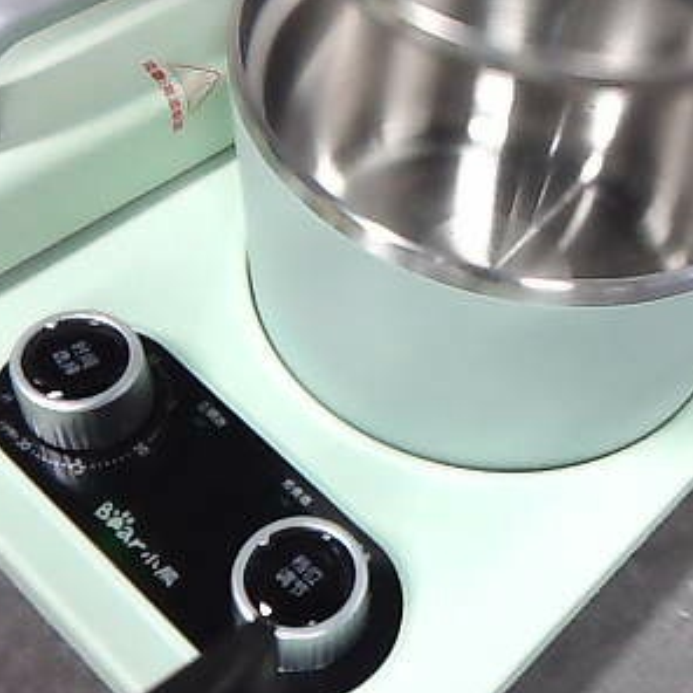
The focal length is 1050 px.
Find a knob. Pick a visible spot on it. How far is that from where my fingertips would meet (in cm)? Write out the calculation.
Where the fingertips would meet: at (513, 650), depth ≈ 12.3 cm
Knob: at (78, 366), depth ≈ 27.6 cm
Forward = object depth - fingertip depth = 27.6 - 12.3 = 15.3 cm
Right of the fingertips ≈ -11.2 cm
Down from the fingertips ≈ -3.8 cm
Total distance = √(forward² + right² + down²) = √(15.3² + (-11.2)² + (-3.8)²) = 19.3 cm
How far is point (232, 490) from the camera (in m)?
0.281
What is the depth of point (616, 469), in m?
0.309
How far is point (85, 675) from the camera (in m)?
0.307
